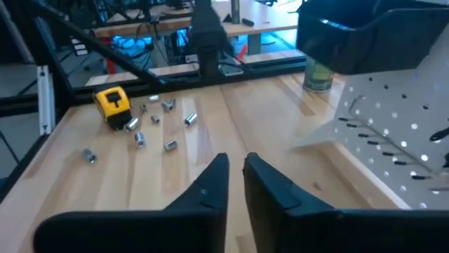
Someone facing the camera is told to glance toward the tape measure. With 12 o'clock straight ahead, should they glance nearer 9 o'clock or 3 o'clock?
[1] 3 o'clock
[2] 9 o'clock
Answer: 1
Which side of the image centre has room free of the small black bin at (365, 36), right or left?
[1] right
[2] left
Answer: 2
